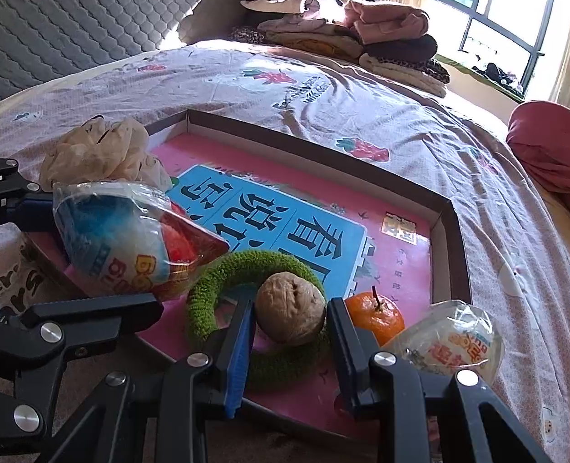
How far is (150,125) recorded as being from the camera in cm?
24.5

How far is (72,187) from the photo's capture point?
8.5 cm

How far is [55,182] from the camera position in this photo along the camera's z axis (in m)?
0.129

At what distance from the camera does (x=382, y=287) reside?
0.177 meters

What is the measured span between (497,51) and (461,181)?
3354mm

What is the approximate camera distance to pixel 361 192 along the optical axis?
0.259 metres

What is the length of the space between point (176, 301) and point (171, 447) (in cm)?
10.4

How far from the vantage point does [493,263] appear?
219 mm

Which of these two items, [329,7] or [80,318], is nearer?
[80,318]

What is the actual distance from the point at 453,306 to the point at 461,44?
3.494 meters

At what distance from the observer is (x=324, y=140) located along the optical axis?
1.126 ft

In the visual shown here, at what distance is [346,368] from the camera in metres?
0.077

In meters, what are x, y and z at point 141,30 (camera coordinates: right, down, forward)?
(-0.478, -0.661, 0.649)

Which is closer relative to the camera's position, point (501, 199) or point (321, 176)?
point (321, 176)

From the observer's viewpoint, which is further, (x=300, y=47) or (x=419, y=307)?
(x=300, y=47)

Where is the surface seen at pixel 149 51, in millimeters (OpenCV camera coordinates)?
(-438, -578, 681)

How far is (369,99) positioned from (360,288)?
1.563 feet

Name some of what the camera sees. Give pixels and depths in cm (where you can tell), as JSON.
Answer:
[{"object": "padded grey headboard", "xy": [68, 8]}, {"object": "brown walnut", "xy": [291, 312], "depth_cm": 10.7}, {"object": "tangerine", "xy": [375, 315], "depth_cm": 12.3}, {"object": "green fuzzy ring", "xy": [205, 303]}]
